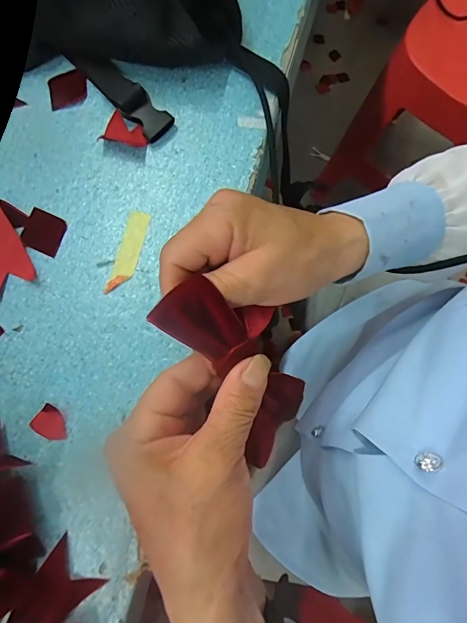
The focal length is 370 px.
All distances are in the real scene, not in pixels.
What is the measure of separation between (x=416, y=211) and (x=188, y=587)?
232 mm

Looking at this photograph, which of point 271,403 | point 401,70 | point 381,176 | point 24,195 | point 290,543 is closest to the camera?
point 271,403

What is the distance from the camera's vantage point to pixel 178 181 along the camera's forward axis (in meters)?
0.316

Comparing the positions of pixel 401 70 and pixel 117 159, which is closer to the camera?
pixel 117 159

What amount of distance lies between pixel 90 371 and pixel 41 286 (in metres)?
0.081

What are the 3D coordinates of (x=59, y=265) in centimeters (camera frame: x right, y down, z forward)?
(-14.2, -3.8, 30.3)

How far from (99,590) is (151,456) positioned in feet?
0.529

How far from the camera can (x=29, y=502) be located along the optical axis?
26.3 cm

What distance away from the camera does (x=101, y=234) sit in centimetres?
30.7

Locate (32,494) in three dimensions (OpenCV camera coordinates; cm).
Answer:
(-14.4, 13.1, 26.6)

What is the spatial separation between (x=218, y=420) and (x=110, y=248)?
0.189m

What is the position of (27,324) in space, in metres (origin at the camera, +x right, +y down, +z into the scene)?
(-0.162, 0.010, 0.294)

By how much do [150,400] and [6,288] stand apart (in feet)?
0.637

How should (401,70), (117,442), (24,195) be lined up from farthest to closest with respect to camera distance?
(401,70)
(24,195)
(117,442)

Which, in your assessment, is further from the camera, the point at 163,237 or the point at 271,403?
the point at 163,237

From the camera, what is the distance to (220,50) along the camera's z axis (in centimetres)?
32.2

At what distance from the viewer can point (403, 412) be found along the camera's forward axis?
0.203 meters

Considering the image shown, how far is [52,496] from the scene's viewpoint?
26.8cm

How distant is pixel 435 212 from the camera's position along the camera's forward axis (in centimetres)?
23.7

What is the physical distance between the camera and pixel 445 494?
170 millimetres

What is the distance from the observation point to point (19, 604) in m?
0.243

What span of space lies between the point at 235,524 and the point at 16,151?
34.1cm
